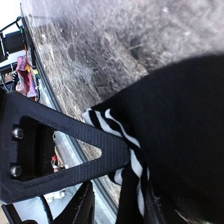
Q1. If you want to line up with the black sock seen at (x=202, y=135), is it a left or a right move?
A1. right

